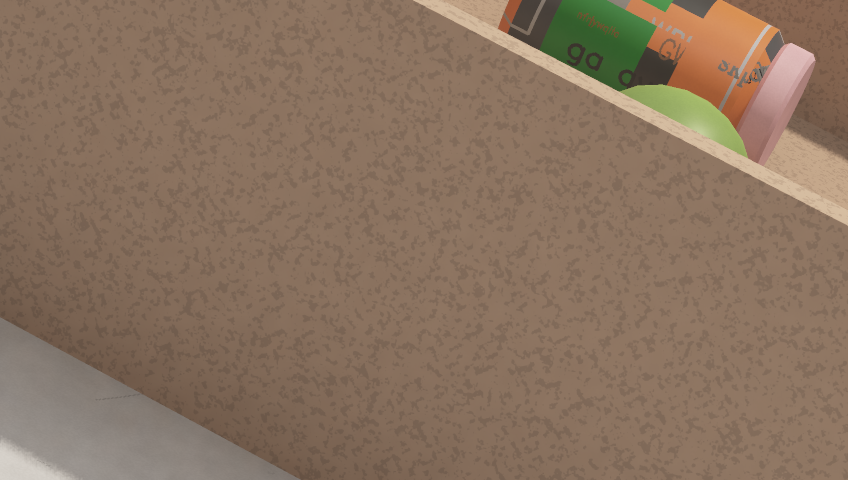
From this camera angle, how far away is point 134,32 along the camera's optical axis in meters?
1.277

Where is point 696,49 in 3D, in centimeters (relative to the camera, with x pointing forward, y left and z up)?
(168.5, -11.9, 8.3)

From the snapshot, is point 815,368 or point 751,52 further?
point 751,52

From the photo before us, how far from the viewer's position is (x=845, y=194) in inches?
69.50

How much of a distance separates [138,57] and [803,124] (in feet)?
2.010

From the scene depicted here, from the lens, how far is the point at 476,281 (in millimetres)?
1266

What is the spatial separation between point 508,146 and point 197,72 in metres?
0.108

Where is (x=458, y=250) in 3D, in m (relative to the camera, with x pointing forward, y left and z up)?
(1.265, -0.011, -0.003)

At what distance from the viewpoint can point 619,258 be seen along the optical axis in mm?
1250

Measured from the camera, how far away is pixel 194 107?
1.279 metres

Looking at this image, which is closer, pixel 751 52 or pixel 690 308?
pixel 690 308

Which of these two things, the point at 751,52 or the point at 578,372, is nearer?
the point at 578,372

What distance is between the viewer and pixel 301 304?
128.7cm

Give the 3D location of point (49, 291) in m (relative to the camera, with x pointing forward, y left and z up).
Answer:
(1.313, 0.127, -0.017)

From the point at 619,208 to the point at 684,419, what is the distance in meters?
0.073

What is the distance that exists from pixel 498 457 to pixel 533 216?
0.085 m

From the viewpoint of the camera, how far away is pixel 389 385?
1286mm

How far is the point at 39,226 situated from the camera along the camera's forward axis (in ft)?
4.289

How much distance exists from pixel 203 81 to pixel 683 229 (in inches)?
6.56

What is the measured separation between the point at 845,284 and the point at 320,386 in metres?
0.183

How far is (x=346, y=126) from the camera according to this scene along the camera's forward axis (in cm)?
126.5
